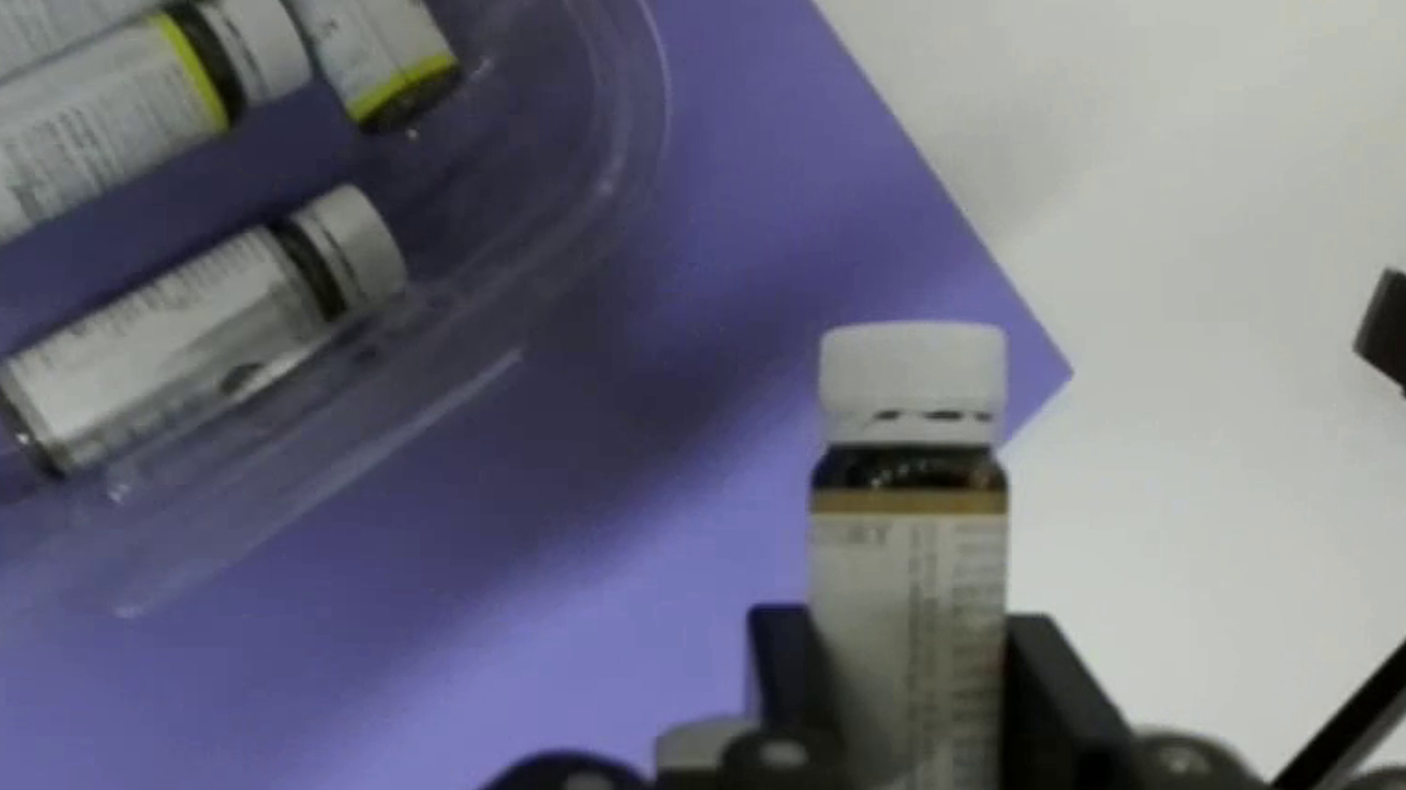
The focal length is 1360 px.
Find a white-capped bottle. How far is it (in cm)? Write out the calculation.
Pixel: (184, 346)
Opposite edges: (17, 439), (393, 236)
Span in pixels = √((393 − 17)² + (439 − 236)²) = 427 px
Actual span ≈ 7.8 cm
Depth = focal length × actual span ÷ span in pixels = 1360 × 7.8 ÷ 427 = 24.8 cm
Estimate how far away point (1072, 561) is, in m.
0.350
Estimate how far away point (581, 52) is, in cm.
29.1
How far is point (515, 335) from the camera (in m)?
0.297
